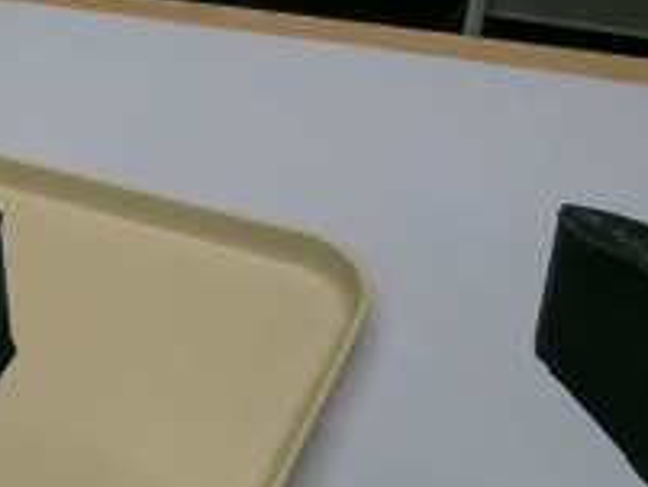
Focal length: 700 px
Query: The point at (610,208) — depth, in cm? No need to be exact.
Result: 34
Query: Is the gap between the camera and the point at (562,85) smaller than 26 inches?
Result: yep
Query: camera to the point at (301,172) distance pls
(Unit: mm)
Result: 347
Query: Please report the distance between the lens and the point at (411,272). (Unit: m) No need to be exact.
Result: 0.29
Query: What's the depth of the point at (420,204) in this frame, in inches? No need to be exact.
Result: 13
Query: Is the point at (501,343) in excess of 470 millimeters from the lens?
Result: nope
